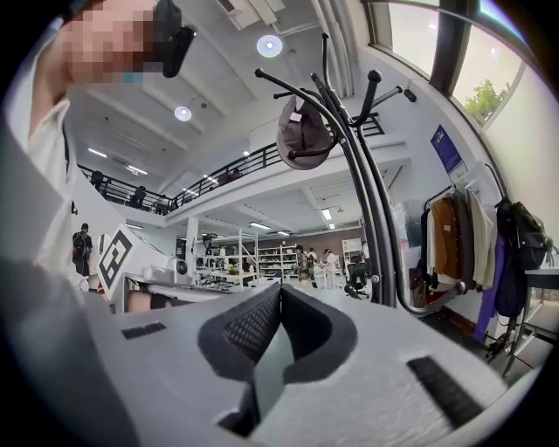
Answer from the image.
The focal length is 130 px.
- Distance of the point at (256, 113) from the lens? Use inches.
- 138.6 in
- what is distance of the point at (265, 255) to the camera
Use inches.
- 225.7 in
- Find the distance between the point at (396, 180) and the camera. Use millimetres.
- 2108 mm
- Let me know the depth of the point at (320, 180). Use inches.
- 86.4 in
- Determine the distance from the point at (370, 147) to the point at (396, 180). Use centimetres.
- 103.8 cm
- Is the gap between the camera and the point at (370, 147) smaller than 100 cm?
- No
